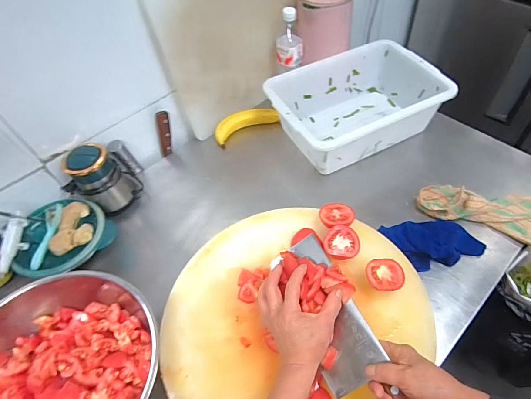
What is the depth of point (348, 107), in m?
0.789
